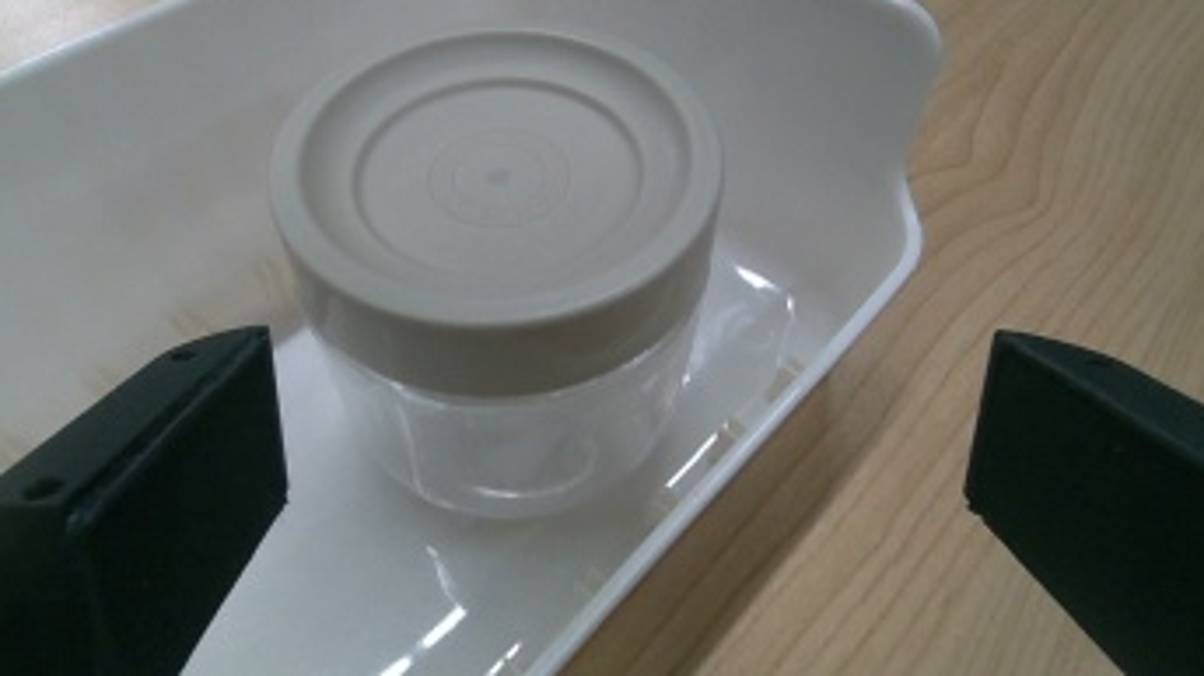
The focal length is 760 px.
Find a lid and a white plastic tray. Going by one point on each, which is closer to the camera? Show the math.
Lid: at (495, 162), depth ≈ 13.9 cm
White plastic tray: at (47, 236), depth ≈ 16.4 cm
Depths: 13.9 < 16.4
Answer: lid
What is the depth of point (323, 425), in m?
0.203
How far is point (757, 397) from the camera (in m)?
0.206
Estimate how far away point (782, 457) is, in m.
0.197
